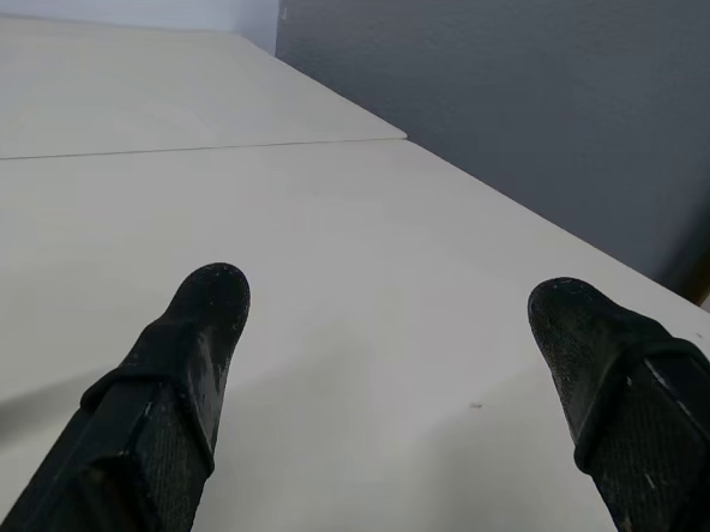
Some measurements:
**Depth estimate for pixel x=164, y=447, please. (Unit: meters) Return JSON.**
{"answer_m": 0.062}

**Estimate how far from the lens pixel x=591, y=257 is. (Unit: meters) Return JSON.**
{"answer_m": 0.315}

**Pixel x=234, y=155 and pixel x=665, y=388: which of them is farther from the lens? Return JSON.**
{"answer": "pixel x=234, y=155"}

